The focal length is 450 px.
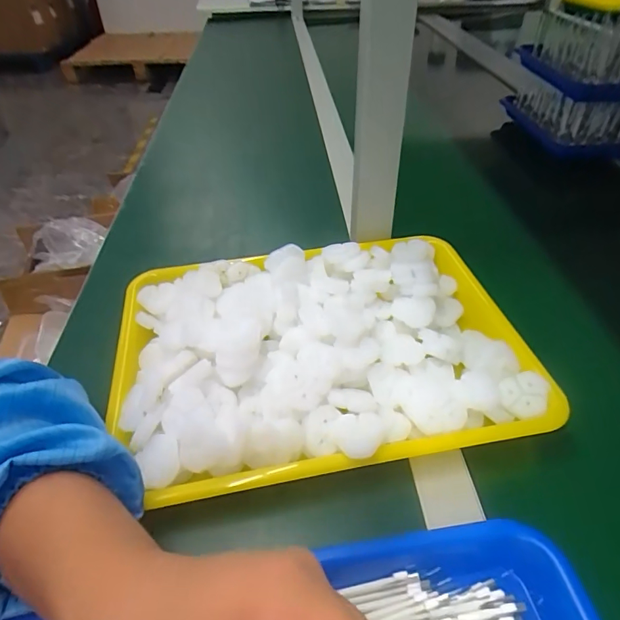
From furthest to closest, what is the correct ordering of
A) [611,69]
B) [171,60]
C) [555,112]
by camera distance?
[171,60]
[555,112]
[611,69]

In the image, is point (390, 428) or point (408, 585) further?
point (390, 428)

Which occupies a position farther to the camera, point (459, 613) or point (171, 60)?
point (171, 60)

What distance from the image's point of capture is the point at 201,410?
0.317 metres

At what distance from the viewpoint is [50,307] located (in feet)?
2.718

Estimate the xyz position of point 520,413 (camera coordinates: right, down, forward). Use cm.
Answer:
(15.7, 7.7, 33.7)

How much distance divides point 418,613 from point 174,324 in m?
0.281

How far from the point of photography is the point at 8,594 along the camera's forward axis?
232mm

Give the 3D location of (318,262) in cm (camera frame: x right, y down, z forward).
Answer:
(0.8, -4.7, 44.3)

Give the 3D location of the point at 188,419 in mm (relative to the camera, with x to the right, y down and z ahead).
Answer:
(-84, 76, 315)

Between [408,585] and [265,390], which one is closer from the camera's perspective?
[408,585]

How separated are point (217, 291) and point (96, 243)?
1.822 ft

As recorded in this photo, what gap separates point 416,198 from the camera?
1.222 meters

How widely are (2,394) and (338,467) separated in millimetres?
206

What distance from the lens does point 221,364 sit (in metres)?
0.350

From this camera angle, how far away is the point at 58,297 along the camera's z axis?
82.8 cm

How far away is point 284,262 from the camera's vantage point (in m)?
0.427

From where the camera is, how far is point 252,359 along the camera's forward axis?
1.114ft

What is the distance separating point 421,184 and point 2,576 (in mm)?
1275

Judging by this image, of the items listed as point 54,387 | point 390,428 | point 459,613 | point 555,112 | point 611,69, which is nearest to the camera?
point 459,613

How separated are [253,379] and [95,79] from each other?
253.9cm

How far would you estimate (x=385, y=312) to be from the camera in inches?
16.17

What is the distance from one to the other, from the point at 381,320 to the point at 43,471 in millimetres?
276
